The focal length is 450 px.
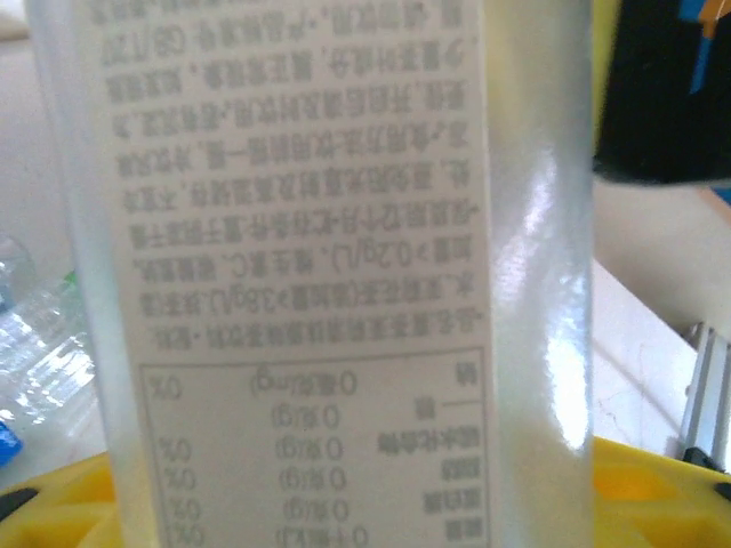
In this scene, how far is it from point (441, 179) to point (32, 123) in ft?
1.46

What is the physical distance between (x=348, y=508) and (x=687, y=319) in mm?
707

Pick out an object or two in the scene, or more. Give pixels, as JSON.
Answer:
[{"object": "clear bottle", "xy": [330, 287]}]

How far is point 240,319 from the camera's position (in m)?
0.06

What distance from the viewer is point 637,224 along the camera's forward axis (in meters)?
0.58

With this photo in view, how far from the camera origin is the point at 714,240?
1.777 feet

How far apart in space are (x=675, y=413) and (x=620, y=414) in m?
0.09

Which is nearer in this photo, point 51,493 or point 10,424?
point 51,493

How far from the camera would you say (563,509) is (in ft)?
0.20

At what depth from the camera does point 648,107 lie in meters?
0.12

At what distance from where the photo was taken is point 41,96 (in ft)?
1.28

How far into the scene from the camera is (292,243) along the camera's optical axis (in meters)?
0.05

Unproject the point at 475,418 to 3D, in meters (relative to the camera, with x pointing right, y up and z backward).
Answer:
(0.013, -0.018, -0.055)

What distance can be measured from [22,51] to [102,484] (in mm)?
499

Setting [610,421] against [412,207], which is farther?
[610,421]

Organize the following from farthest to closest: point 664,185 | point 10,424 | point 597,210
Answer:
1. point 597,210
2. point 10,424
3. point 664,185

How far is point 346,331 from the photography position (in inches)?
2.13

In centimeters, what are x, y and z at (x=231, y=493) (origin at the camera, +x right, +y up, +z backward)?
(-1.7, -2.8, -5.6)
